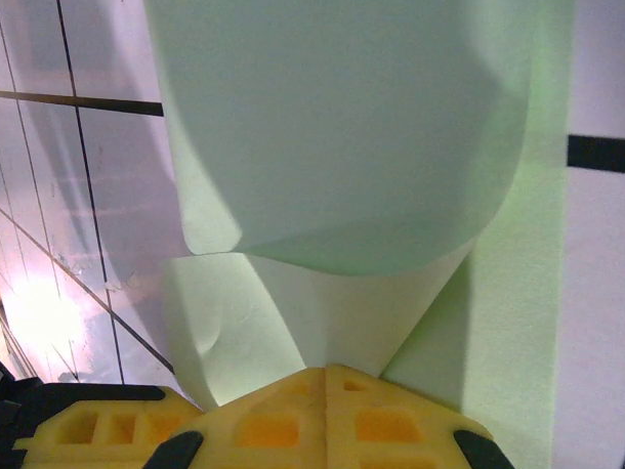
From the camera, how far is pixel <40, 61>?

Roughly 190 mm.

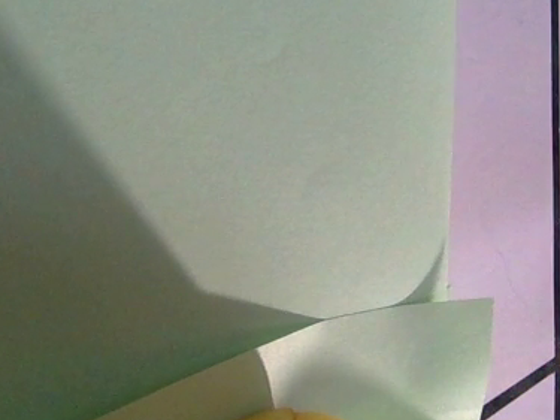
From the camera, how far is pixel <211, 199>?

Roughly 83 mm.

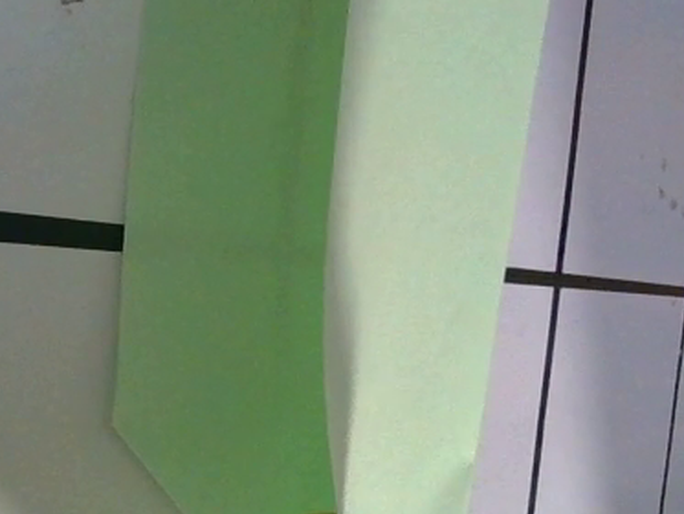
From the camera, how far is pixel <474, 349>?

Roughly 165 mm.

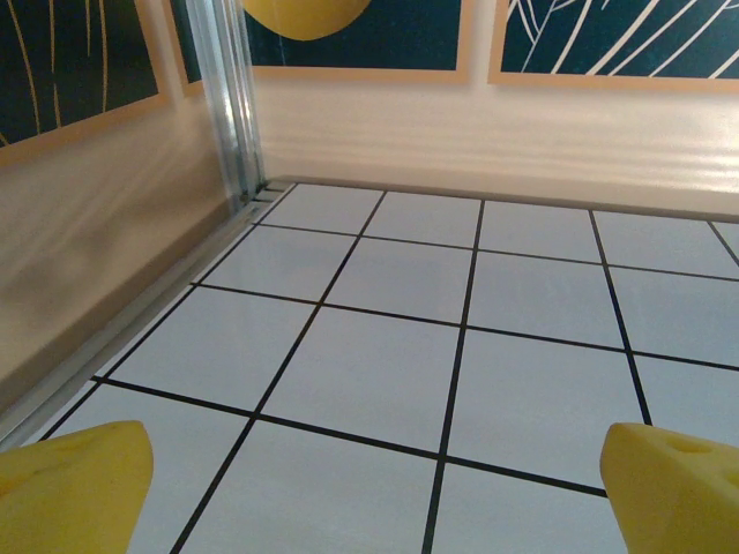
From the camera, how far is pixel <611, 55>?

Roughly 396 mm.

